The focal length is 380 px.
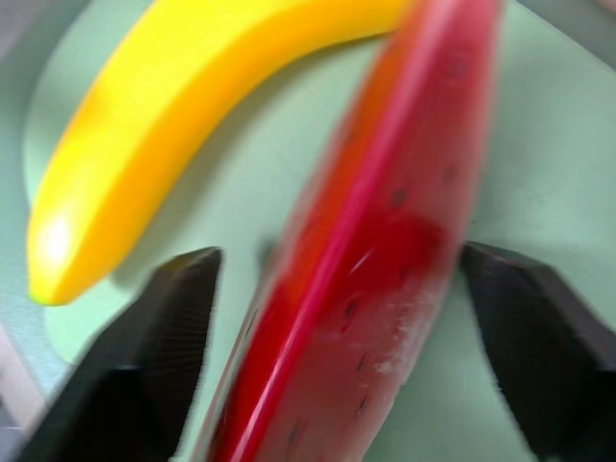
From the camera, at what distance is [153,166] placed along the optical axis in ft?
0.36

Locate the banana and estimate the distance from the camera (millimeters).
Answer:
(192,124), 112 millimeters

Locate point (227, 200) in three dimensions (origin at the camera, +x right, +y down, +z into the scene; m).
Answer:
(-0.025, -0.010, 0.124)

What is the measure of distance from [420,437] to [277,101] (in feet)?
0.34

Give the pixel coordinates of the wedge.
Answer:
[367, 269]

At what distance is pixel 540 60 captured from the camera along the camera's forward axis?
0.11 m

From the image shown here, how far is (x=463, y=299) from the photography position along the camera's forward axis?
0.10 metres

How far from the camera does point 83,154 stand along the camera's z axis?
0.11m

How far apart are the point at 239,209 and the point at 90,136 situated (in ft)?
0.15

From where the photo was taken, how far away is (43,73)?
0.486 ft

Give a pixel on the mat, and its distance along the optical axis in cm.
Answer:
[539, 144], 10.4 cm

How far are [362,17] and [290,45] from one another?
2.2 cm

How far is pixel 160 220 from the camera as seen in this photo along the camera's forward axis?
0.13 m

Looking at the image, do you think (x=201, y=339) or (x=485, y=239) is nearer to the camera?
(x=201, y=339)

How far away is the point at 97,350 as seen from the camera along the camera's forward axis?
0.200ft

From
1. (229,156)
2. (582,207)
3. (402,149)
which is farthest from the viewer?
(229,156)

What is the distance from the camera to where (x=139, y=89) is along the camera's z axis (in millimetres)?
106

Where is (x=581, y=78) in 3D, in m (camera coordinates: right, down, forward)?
(0.077, -0.042, 0.104)

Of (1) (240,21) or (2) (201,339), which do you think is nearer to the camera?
(2) (201,339)

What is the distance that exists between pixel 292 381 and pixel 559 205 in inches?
3.44
